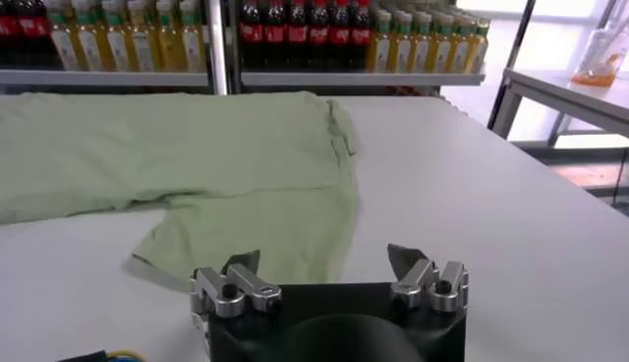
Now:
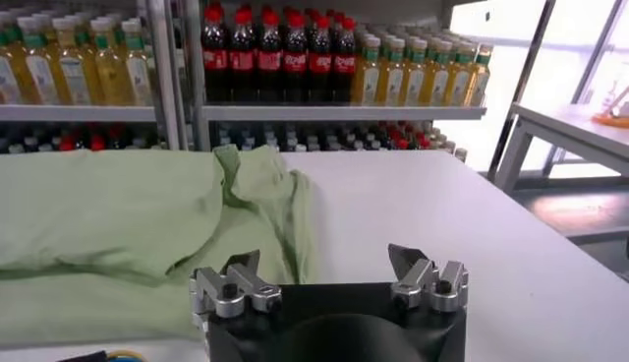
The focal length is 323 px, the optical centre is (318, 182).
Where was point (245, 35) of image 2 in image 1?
[277, 12]
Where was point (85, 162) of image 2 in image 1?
[184, 98]
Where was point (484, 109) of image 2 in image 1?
[482, 76]
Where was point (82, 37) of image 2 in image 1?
[147, 16]
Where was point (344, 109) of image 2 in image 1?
[360, 76]
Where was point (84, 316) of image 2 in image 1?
[222, 158]
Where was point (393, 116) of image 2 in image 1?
[402, 82]
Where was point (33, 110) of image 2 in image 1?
[110, 76]
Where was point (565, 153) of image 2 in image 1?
[567, 124]
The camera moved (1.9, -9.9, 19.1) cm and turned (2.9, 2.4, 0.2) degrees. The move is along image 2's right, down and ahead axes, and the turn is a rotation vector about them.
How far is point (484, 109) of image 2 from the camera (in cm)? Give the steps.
Same point in image 1: (482, 76)
Lens distortion: small
Without the rotation = (482, 76) rotated by (-2.9, -2.4, -0.2) degrees = (463, 95)
Parallax in x = 463 − 484 = -21 px
Pixels from centre = 463 − 318 = 145 px
Depth = (focal length × move right − pixels from centre × move ahead) / parallax = (323 × 1.9 − 145 × 19.1) / (-21) = (613.7 − 2769.5) / (-21) = -2155.8 / (-21) = 102.7 cm
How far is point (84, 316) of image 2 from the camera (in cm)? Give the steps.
Same point in image 1: (222, 158)
Lens distortion: small
Without the rotation = (222, 158) rotated by (-2.9, -2.4, -0.2) degrees = (207, 175)
Parallax in y = 175 − 316 = -141 px
Pixels from centre = 175 − 182 = -7 px
Depth = (focal length × move down − pixels from centre × move ahead) / parallax = (323 × (-9.9) − (-7) × 19.1) / (-141) = (-3197.7 − (-133.7)) / (-141) = -3064 / (-141) = 21.7 cm
